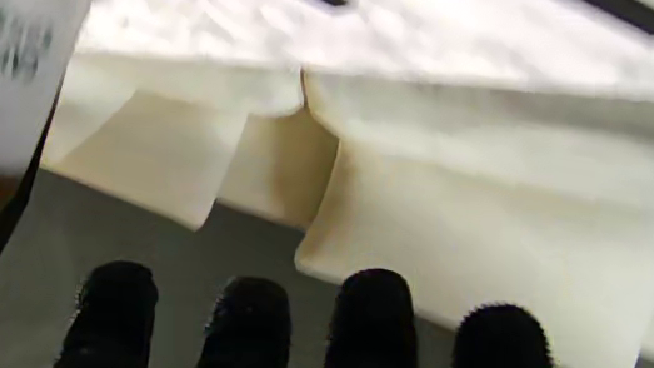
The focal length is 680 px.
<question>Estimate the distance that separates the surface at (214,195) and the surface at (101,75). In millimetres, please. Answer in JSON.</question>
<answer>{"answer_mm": 272}</answer>
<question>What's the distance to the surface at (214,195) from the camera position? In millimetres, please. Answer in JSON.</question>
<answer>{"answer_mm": 777}</answer>
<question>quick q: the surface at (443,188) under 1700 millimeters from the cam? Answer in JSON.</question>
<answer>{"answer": true}</answer>
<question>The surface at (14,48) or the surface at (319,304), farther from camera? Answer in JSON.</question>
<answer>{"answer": "surface at (319,304)"}</answer>
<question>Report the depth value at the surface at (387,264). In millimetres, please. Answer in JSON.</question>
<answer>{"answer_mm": 689}</answer>
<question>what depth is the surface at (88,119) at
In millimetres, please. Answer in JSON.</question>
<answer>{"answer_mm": 883}</answer>
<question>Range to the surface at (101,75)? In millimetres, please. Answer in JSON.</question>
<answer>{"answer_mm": 901}</answer>
